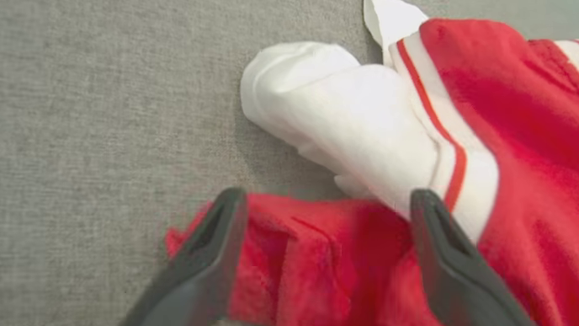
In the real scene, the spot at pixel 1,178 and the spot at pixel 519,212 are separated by 0.15m, point to point.
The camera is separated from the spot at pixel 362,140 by 0.13m.
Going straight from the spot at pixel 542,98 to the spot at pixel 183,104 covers 0.13m.
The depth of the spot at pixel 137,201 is 0.14m.
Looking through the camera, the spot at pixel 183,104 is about 0.16m away.
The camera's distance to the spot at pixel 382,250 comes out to 0.13m.
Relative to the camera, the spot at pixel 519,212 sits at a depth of 0.11m.
